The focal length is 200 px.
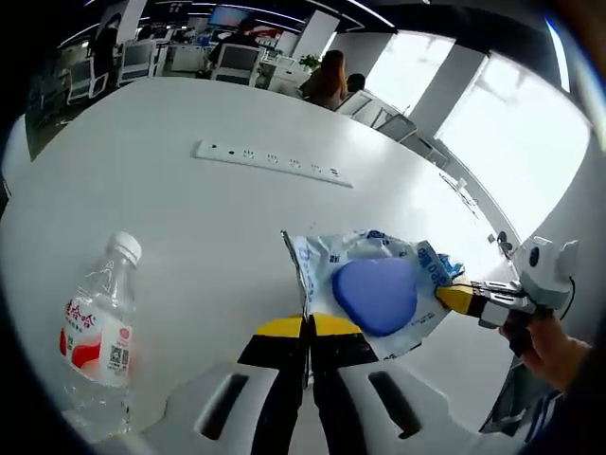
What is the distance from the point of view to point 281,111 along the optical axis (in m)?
0.541

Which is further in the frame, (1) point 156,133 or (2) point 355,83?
(2) point 355,83

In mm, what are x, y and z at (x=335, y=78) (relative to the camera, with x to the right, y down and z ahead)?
(240, -1283, 1380)

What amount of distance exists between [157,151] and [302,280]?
297 mm

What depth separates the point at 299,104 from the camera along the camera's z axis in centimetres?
68.3

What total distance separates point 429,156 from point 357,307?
2.312 metres

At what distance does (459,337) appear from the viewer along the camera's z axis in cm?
22.9

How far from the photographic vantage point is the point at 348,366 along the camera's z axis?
61 millimetres

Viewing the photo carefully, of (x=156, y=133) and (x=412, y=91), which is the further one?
(x=412, y=91)

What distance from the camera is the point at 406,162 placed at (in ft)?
2.505

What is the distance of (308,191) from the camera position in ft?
1.013

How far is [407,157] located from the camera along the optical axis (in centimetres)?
84.5

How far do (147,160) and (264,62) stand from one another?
116.56 inches

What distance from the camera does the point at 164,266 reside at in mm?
146

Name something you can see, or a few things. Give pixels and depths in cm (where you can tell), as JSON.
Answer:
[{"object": "clear water bottle", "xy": [95, 326]}, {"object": "white power strip", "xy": [273, 161], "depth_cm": 32.6}, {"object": "clear printed plastic bag", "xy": [322, 254]}, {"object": "white table", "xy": [189, 218], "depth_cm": 19.1}]

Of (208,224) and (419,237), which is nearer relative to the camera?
(208,224)

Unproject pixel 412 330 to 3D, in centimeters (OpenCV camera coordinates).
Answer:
(10.4, 10.4, 15.9)
